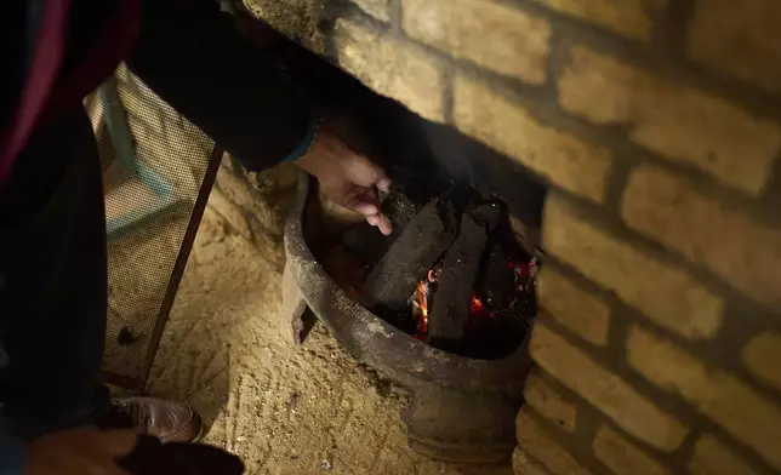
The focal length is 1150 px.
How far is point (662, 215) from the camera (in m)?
1.16
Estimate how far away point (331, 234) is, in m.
1.83
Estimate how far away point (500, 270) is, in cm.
161.9
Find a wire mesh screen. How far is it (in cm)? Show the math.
Location: (144, 213)
Edge pixels: (137, 388), (147, 87)
Span in the image = √((147 - 137)² + (388 - 87)²) = 301 px
Physical span ≈ 44.5 cm
Distance = focal length · physical span / span in the image = 1150 · 44.5 / 301 = 170.0 cm
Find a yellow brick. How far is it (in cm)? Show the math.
Location: (673, 119)
Edge pixels: (564, 73), (773, 162)
Span in the image = √((773 - 564)² + (162 - 73)²) = 227 px
Physical span ≈ 21.8 cm
Distance = focal length · physical span / span in the image = 1150 · 21.8 / 227 = 110.4 cm
